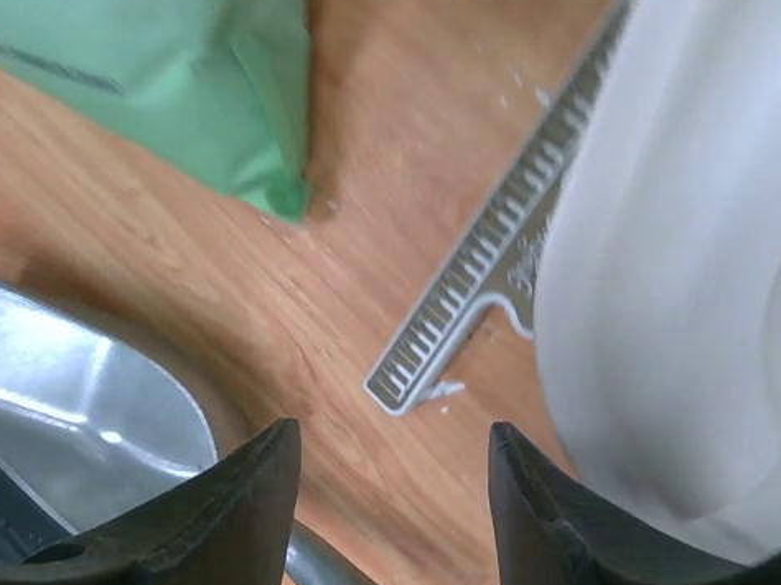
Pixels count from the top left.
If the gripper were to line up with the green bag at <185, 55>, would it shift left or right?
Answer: left
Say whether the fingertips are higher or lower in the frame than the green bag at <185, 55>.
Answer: lower
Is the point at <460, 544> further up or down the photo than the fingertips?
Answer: down
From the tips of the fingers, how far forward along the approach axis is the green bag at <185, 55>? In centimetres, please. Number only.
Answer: 9
